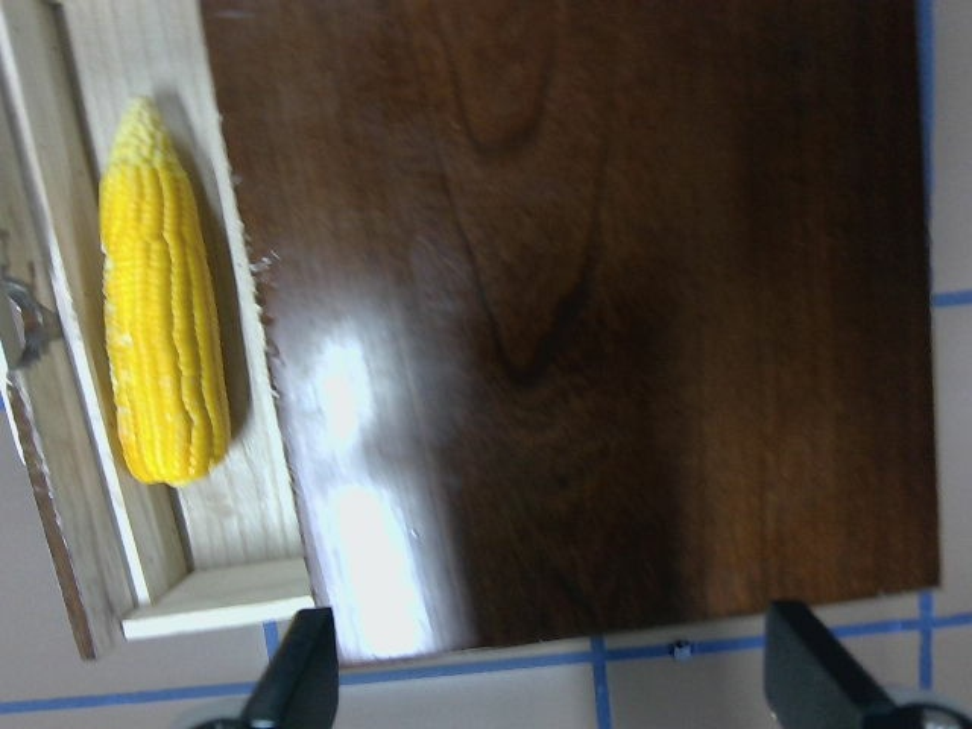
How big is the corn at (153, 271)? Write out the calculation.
Physical span ≈ 18.1 cm
Opposite edges: (132, 102), (181, 484)
Apparent span = √((181 - 132)² + (484 - 102)²) = 385 px
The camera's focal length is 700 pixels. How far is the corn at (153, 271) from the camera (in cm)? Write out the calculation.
Depth = focal length × physical span / apparent span = 700 × 18.1 / 385 = 32.9 cm
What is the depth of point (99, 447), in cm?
34.1
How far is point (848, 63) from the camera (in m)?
0.260
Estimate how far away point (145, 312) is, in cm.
31.7
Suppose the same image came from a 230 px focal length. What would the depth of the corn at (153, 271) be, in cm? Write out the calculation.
Depth = focal length × physical span / apparent span = 230 × 18.1 / 385 = 10.8 cm
